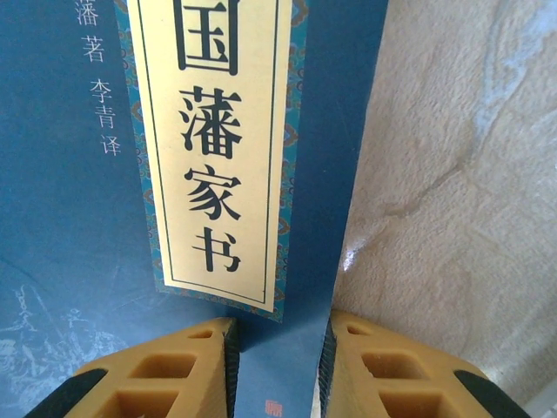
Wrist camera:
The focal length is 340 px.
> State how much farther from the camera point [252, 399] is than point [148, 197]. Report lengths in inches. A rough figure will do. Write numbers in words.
one inch
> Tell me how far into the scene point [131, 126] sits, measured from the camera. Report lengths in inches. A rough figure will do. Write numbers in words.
three inches
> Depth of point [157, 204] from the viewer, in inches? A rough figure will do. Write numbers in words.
three inches
